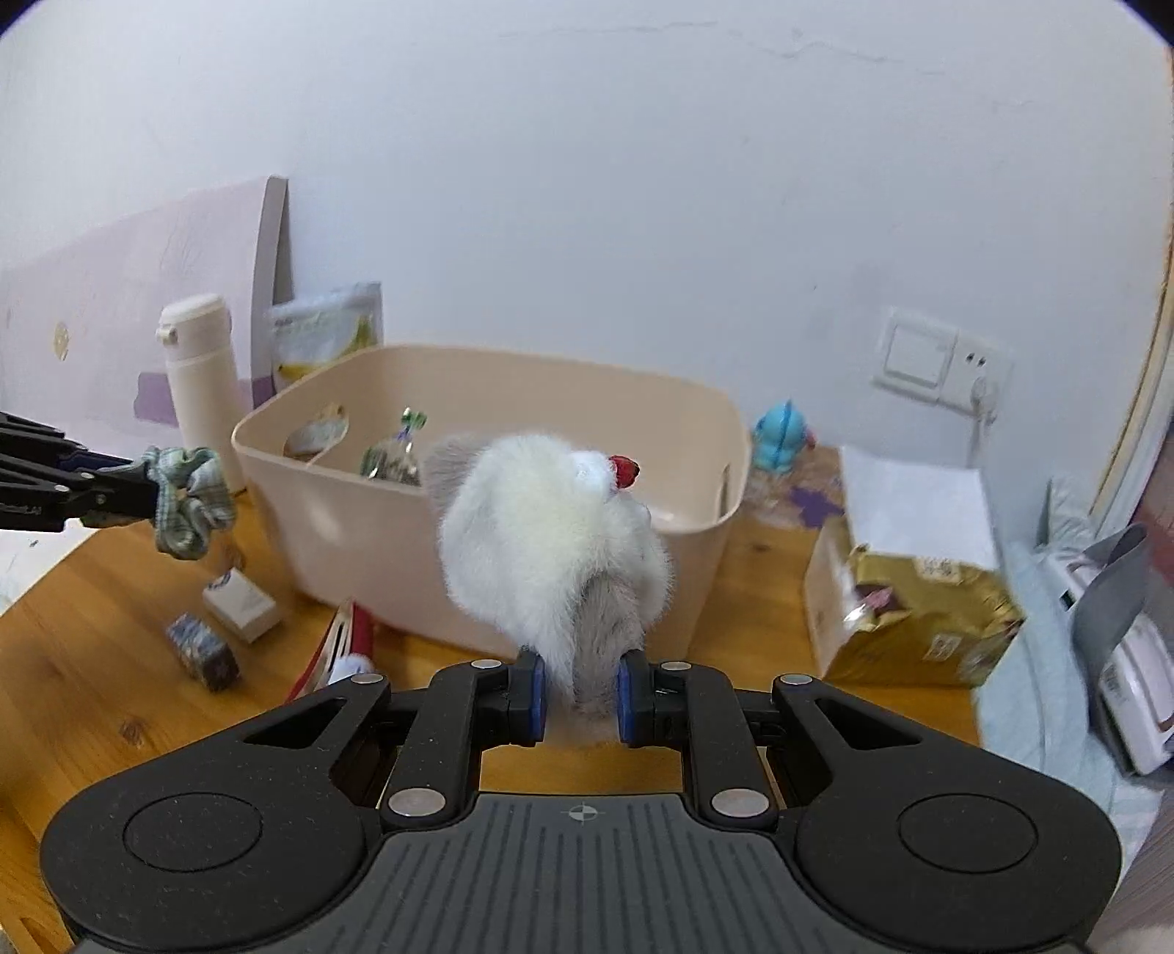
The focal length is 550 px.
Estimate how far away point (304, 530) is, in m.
0.278
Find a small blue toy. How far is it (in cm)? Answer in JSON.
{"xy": [780, 432], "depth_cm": 50.9}
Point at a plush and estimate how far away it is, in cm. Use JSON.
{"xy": [552, 555], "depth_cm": 12.0}
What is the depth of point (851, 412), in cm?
57.6
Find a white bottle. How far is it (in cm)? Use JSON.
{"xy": [193, 326], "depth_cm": 34.0}
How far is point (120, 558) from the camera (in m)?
0.344
